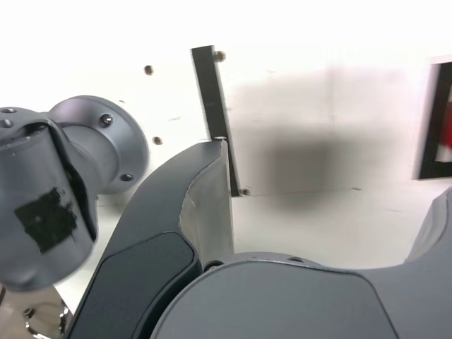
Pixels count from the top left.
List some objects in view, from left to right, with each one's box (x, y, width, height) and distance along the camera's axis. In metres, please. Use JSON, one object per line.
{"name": "black strip", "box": [191, 46, 49, 150], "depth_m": 0.237}
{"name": "black strip", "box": [418, 63, 34, 116], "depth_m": 0.255}

